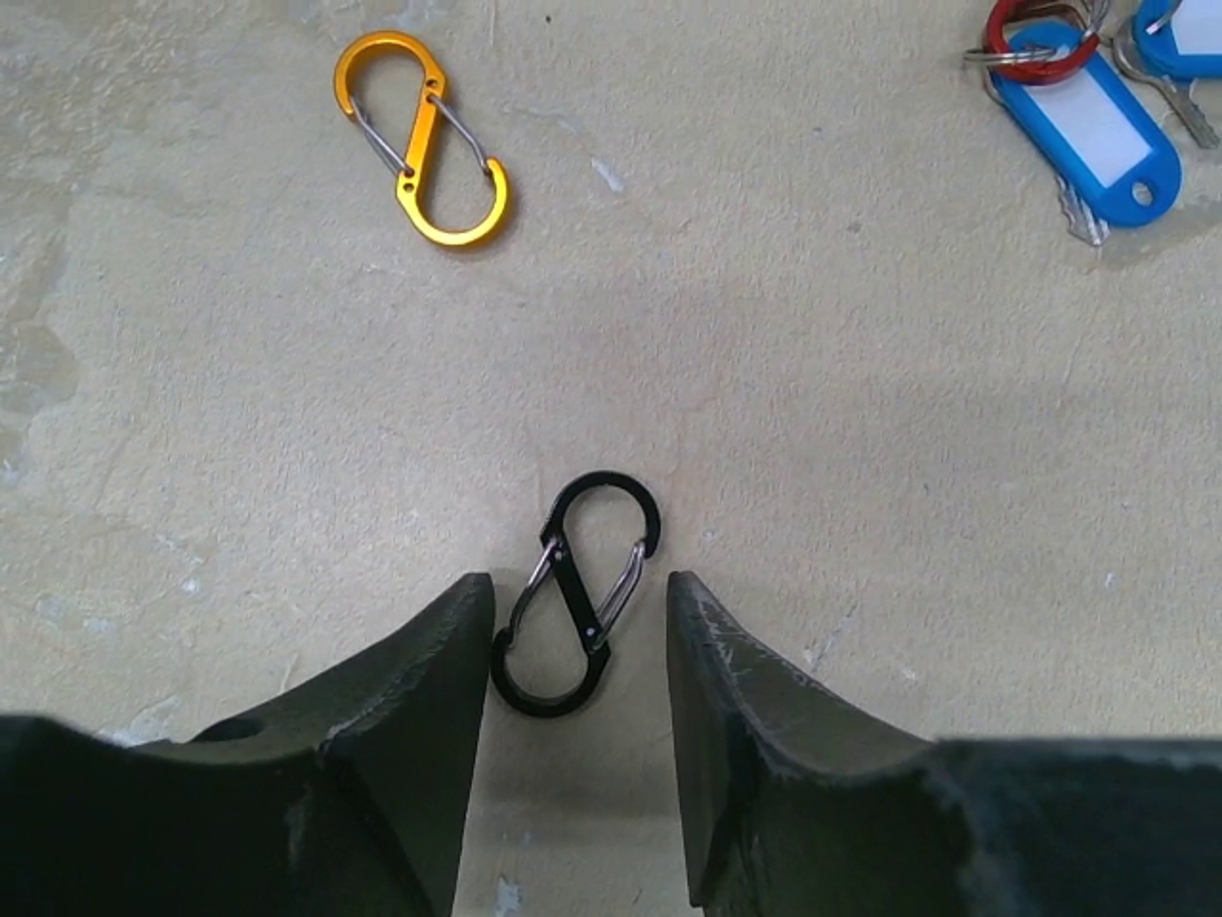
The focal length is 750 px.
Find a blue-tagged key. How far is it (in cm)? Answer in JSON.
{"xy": [1096, 134], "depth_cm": 15.5}
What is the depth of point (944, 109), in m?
0.159
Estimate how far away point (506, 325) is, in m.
0.156
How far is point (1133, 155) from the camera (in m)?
0.155
